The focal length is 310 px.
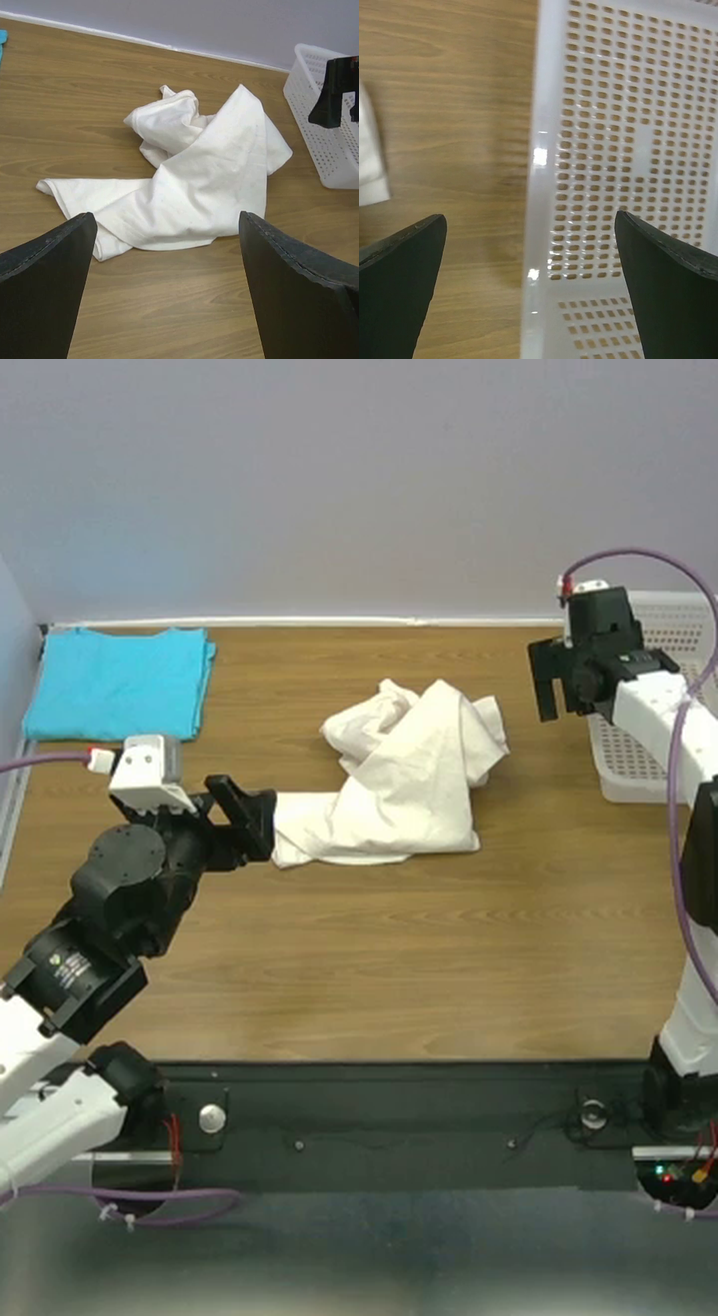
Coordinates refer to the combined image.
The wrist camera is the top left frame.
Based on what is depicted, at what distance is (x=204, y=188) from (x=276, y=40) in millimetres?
489

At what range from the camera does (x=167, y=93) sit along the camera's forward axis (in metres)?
0.572

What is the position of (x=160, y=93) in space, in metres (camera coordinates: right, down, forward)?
(-0.037, -0.164, 0.588)

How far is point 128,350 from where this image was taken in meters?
0.352

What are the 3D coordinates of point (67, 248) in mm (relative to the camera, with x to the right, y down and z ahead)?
(-42, 25, 113)

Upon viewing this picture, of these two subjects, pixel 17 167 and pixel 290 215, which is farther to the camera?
pixel 290 215

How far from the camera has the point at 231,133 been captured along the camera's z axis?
1.447 feet

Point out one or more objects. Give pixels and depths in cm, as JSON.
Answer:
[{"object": "wall", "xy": [239, 27], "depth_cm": 68.1}]

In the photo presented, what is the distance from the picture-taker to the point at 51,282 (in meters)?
0.099

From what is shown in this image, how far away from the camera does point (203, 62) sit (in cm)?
69.1

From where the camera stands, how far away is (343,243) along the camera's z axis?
56.7 cm

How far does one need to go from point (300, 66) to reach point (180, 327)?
1.885ft

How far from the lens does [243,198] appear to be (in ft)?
1.531

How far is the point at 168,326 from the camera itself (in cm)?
38.1

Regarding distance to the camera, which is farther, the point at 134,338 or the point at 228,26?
the point at 228,26

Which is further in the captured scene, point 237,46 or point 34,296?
point 237,46

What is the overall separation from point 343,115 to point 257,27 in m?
0.314

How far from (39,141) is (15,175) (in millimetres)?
65
